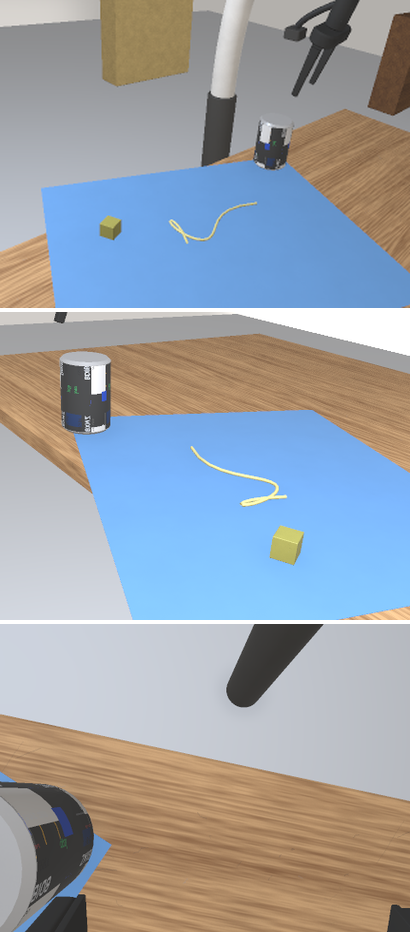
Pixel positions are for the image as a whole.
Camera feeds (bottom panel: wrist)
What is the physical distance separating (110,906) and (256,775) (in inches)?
5.41

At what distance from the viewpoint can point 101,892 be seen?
255 millimetres

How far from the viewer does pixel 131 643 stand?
942mm

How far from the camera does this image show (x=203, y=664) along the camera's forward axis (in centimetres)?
95.3

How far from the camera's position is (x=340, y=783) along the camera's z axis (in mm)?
967

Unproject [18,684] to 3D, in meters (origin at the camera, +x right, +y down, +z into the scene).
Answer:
(-0.467, -0.232, 0.918)

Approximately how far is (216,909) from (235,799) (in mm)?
78

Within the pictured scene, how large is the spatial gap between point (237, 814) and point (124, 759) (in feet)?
0.291

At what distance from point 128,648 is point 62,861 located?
85.3cm

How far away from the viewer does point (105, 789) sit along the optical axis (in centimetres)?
25.7

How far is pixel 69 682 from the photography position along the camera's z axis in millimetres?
927

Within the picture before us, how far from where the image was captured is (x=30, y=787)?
199 millimetres

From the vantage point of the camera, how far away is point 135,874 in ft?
0.843

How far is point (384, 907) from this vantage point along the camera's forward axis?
268 mm

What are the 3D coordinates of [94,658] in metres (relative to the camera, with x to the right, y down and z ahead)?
(-0.281, -0.302, 0.934)

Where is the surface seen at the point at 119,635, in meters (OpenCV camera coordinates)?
(-0.219, -0.363, 0.940)
